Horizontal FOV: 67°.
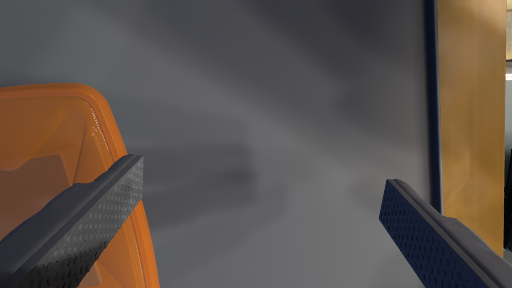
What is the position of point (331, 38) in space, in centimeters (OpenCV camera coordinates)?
(5.1, -7.1, 25.9)

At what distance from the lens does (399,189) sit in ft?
0.624

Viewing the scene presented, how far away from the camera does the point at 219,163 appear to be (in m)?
0.283

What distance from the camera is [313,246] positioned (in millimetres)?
302

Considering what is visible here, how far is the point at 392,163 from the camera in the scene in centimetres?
28.3

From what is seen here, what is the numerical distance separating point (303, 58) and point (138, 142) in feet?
0.433

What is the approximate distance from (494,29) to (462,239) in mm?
186

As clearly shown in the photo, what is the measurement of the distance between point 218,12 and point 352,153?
0.137 metres

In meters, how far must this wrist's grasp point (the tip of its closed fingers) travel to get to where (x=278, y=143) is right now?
0.077

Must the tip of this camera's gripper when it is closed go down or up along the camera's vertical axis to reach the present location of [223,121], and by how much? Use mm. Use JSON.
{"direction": "up", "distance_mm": 40}

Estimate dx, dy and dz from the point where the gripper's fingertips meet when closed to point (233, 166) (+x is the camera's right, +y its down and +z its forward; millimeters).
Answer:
(-21, -7, 77)

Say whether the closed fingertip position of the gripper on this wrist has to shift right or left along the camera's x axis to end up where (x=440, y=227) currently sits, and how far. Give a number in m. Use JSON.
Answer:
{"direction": "right", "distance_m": 0.069}

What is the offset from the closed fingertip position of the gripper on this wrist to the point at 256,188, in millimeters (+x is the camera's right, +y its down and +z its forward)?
(-4, 10, 82)

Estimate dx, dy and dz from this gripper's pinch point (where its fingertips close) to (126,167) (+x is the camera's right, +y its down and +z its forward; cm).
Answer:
(-6.5, -1.3, -2.5)

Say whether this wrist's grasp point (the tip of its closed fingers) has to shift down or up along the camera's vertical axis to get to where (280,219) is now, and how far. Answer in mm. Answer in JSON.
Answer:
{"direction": "down", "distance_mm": 34}

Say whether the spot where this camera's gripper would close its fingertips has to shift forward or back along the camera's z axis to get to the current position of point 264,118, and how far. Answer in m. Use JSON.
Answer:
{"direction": "forward", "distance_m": 0.067}

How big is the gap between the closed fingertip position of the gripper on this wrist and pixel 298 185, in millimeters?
86

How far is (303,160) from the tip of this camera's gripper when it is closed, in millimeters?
83

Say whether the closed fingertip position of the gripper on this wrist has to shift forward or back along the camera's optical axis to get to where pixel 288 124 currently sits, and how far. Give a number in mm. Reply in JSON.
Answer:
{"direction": "forward", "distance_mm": 69}

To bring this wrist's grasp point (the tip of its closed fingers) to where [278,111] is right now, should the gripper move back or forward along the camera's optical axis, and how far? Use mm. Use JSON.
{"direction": "forward", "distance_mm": 66}
